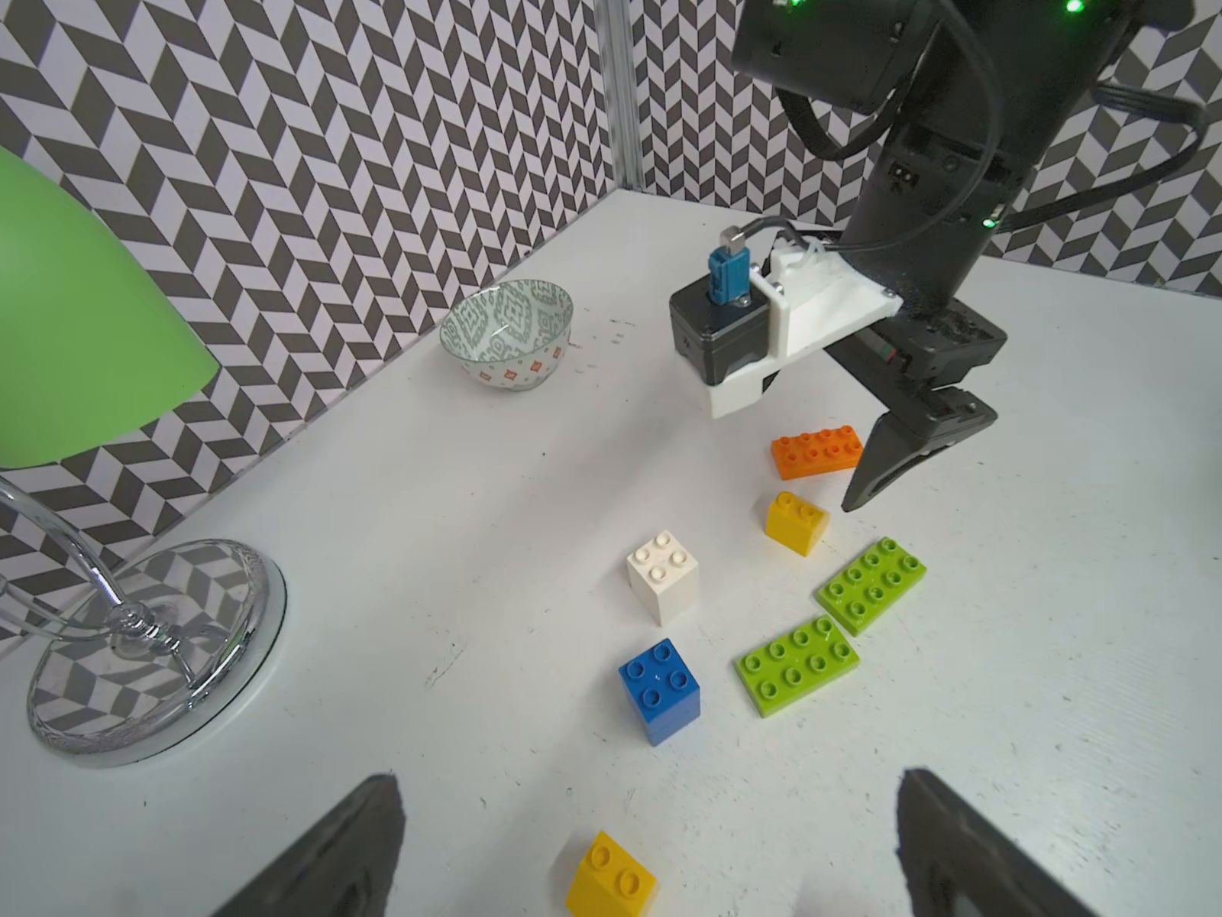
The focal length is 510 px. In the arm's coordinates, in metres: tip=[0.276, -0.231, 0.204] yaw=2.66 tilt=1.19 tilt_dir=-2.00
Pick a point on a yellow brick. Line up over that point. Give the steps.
Yellow brick: pixel (610, 877)
Going straight down, the gripper lands at: (671, 891)
Error right in the image: about -0.025 m
Error up in the image: about 0.003 m
Image right, in the arm's axes = (cos(yaw), sin(yaw)) = (cos(2.66), sin(2.66)) = (-0.886, 0.463)
Image up, in the arm's axes = (-sin(yaw), cos(yaw)) = (-0.463, -0.886)
Move = error right * image right + error up * image up = -0.025 * (-0.886, 0.463) + 0.003 * (-0.463, -0.886) = (0.021, -0.014) m
New position = tip + move = (0.276, -0.231) + (0.021, -0.014) = (0.297, -0.245) m
Length of the move = sqrt(0.021^2 + (-0.014)^2) = 0.025 m
Lined up before moving (within 0.02 m)? 0.025 >= 0.02, so no
